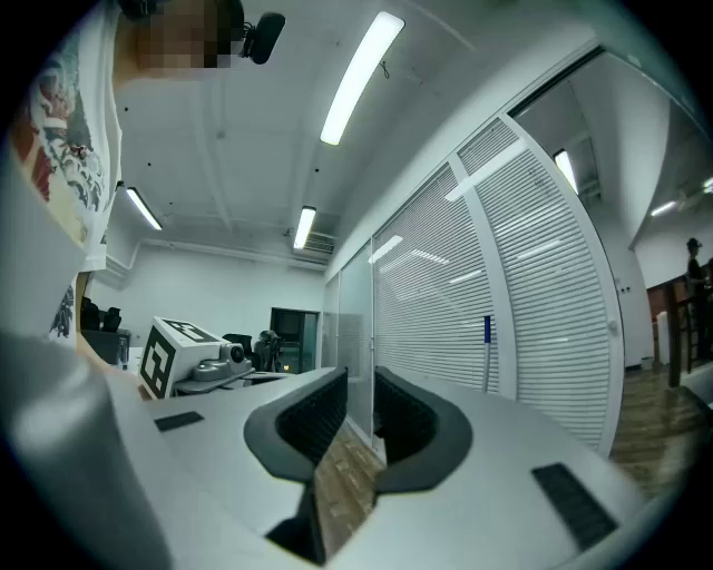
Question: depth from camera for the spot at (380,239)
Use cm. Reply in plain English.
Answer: The estimated depth of the spot at (380,239) from the camera is 190.0cm.

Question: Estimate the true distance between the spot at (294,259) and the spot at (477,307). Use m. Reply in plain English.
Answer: The real-world distance between the spot at (294,259) and the spot at (477,307) is approximately 3.935m.

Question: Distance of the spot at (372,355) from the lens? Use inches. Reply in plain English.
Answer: Measured from the camera, the spot at (372,355) is 67.1in away.

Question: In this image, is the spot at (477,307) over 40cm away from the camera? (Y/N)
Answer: Y

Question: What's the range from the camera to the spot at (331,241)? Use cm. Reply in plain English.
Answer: In camera coordinates, the spot at (331,241) has a depth of 401.6cm.

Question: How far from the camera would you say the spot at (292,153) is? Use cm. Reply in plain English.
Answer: From the lens, the spot at (292,153) is about 204.1cm away.

